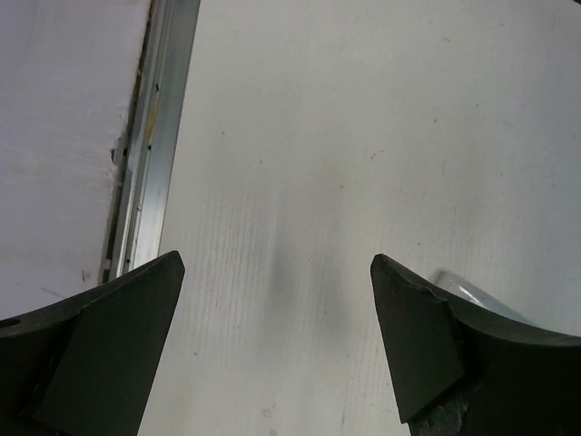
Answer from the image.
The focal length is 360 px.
What's the z-distance of the spot at [473, 343] from the camera? (in cm) Round it. Just the number. 7
Compute the depth of the spot at [144, 86] in camera coordinates. (in cm) Round it. Just the number. 29
Could you check if the spot at [261, 89] is closer to the camera than 10 centimetres? (Y/N) N
Give me the direct distance from the spot at [414, 177] to the spot at [261, 89]. (in cm) Round it. Just the number. 14
please estimate depth for the spot at [222, 359]
(in cm) Round it. Just the number. 26
